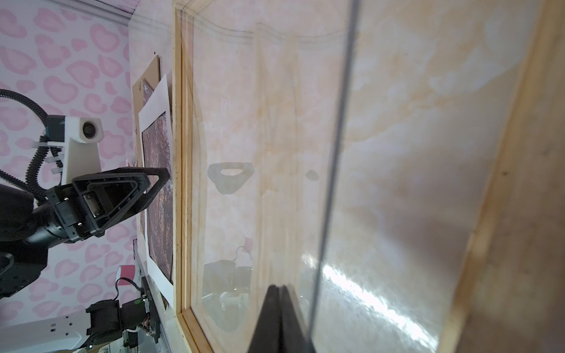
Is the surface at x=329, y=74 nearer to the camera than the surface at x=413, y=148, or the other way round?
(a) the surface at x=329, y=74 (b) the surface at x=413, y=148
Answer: (b)
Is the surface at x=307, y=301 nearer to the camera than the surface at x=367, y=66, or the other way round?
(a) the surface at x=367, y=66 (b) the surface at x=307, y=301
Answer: (a)
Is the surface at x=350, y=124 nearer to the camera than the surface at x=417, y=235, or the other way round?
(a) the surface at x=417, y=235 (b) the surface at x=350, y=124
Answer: (a)
